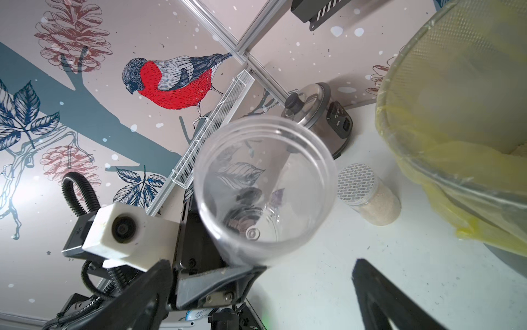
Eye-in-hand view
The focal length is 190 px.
Question: how far left-right is the silver dotted lid at (357, 179) relative to the hand
(Unit: millimetres)
Answer: right by 189

Question: Find the depth of the silver dotted lid at (357, 179). (Unit: millimetres)
Answer: 371

